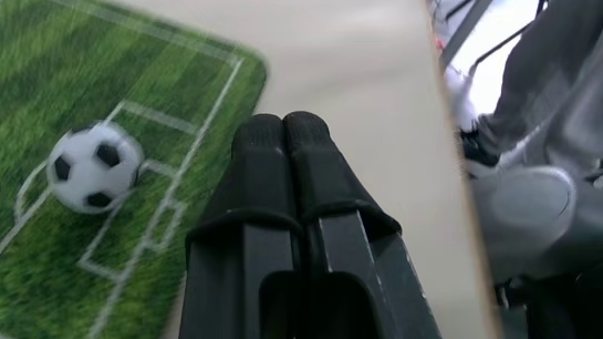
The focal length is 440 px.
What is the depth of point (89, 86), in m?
0.166
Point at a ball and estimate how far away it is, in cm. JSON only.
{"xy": [95, 166], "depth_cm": 11.6}
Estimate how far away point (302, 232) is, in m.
0.065
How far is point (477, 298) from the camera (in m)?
0.133
